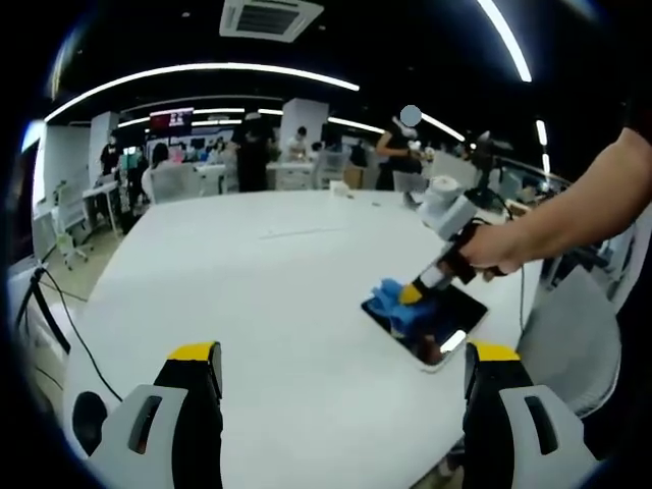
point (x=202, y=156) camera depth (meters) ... 4.18
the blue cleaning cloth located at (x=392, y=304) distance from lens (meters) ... 0.33
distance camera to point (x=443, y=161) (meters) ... 1.24
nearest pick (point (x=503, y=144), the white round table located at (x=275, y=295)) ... white round table located at (x=275, y=295)
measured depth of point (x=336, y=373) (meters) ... 0.23
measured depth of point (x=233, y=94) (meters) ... 3.65
